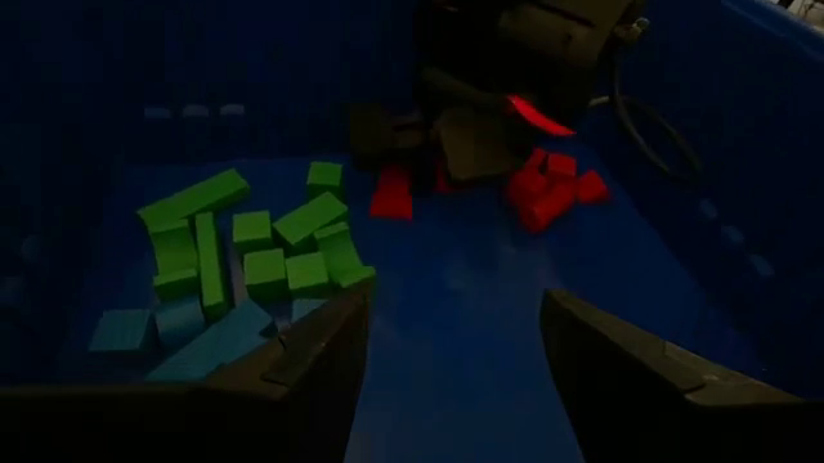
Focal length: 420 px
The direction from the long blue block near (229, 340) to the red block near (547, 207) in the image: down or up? up
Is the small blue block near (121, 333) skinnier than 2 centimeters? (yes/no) no
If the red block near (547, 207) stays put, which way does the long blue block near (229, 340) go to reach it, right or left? right
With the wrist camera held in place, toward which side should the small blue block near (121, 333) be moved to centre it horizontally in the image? right
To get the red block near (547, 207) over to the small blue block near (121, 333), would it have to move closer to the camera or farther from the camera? closer
